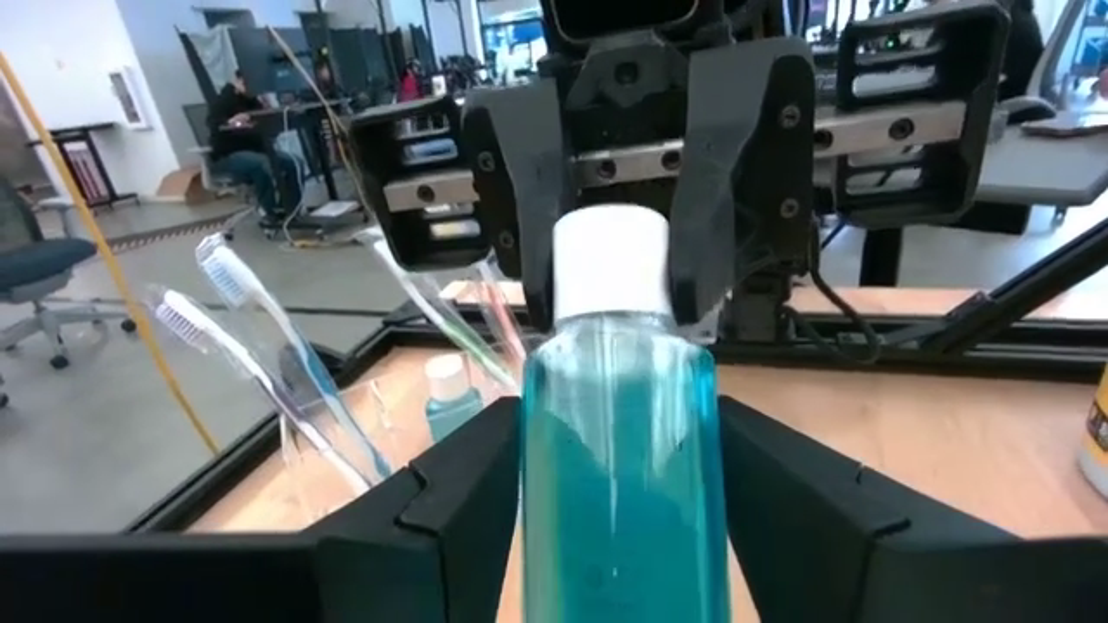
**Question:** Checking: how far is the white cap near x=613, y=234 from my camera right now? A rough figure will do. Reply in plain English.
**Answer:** The depth is 100 millimetres.

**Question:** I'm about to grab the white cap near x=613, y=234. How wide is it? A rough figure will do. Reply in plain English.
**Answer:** About 20 millimetres, judging by the image.

